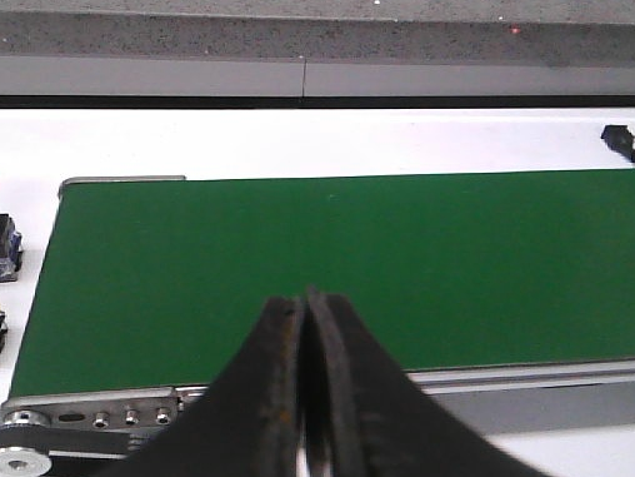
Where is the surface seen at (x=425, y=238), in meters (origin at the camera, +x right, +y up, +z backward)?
(0.066, 0.000, -0.379)

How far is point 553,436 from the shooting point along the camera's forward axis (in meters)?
0.37

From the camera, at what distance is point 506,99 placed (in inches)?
24.37

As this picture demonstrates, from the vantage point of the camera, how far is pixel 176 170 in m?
0.51

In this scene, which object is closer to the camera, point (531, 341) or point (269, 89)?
point (531, 341)

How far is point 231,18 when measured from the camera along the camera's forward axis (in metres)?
0.51

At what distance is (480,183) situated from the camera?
42.0cm

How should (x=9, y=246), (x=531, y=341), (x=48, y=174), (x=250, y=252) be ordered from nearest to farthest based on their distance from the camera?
(x=531, y=341)
(x=250, y=252)
(x=9, y=246)
(x=48, y=174)

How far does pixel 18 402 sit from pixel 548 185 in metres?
0.34

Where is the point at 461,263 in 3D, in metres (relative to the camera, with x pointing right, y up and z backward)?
(0.085, -0.014, -0.367)

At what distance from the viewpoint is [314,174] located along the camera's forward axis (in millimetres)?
520

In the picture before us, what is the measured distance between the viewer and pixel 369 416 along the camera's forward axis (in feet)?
0.24

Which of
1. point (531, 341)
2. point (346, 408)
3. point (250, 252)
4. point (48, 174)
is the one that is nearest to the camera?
point (346, 408)

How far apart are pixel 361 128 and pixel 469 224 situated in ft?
0.69

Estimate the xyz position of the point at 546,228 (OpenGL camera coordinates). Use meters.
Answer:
(0.145, 0.007, -0.394)

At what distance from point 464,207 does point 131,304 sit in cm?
21.5

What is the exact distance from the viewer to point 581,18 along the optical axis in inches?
21.80

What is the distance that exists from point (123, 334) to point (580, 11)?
494mm

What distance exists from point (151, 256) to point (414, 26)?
0.32 m

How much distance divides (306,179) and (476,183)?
11.6 centimetres

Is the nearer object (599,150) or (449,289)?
(449,289)

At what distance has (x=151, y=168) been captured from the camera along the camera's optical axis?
0.51 metres

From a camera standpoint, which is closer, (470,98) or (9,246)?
(9,246)
